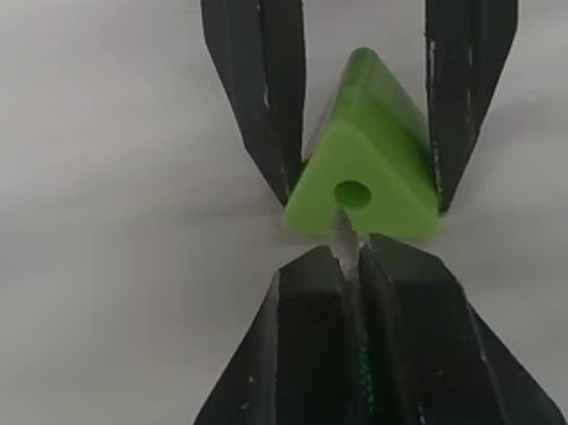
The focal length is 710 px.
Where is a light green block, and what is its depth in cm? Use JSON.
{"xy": [368, 165], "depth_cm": 13.6}
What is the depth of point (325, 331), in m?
0.073
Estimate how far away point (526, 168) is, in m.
0.152
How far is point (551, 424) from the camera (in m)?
0.064
